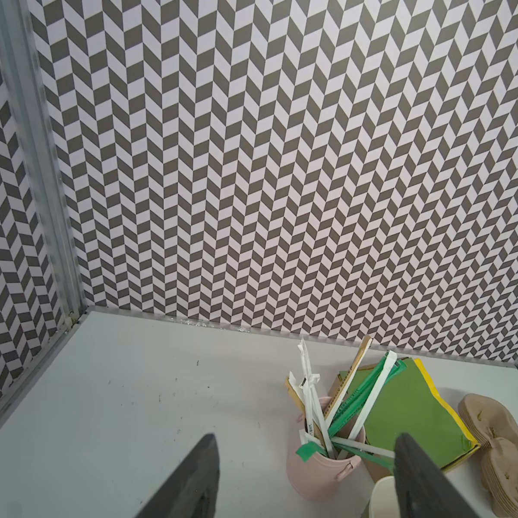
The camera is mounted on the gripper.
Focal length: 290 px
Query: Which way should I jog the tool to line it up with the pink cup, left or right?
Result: right
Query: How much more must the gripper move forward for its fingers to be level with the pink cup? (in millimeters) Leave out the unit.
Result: 182
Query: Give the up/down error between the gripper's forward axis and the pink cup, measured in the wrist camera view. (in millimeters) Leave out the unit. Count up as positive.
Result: -324
